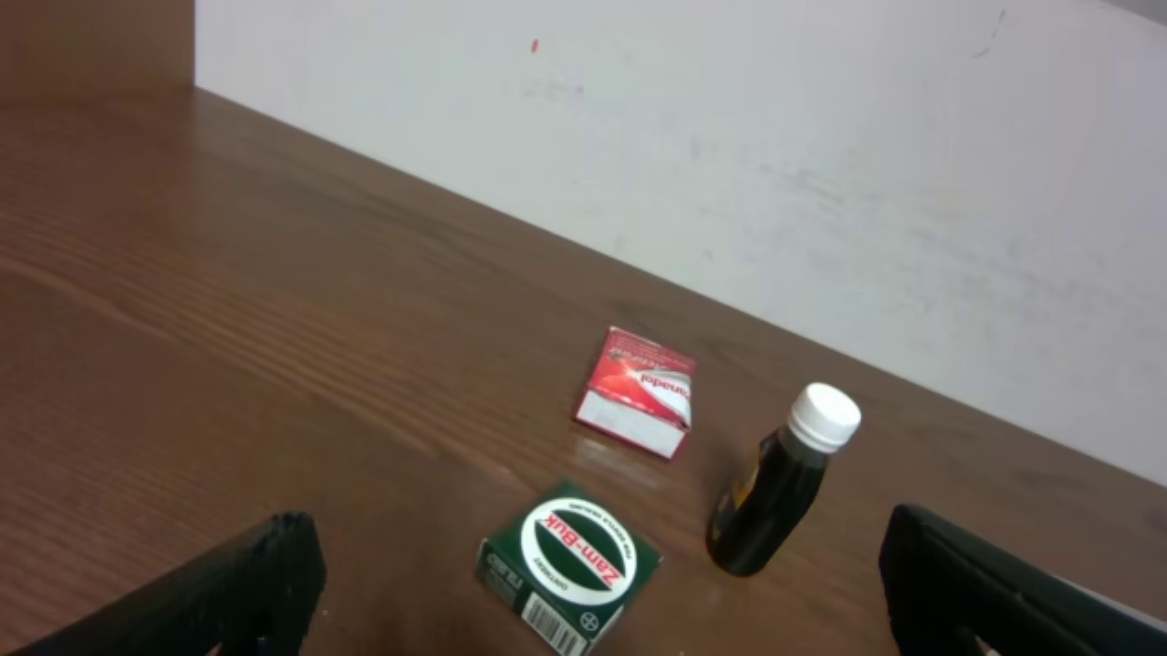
A grasp on the dark bottle requires a jaw opening of about 1.3 inches.
The breadth of the red box at (639, 398) is about 2.6 inches.
For the white cap, the width is 1.1 inches.
